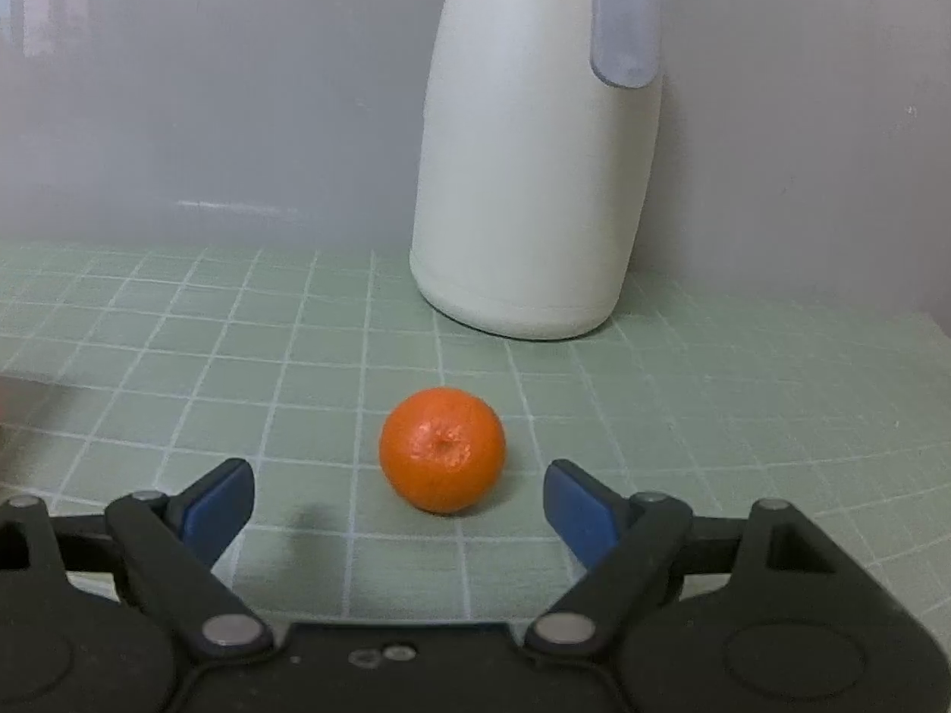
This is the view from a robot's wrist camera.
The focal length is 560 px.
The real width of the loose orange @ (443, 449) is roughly four centimetres.
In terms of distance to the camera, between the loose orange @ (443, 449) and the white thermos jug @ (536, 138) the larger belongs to the white thermos jug.
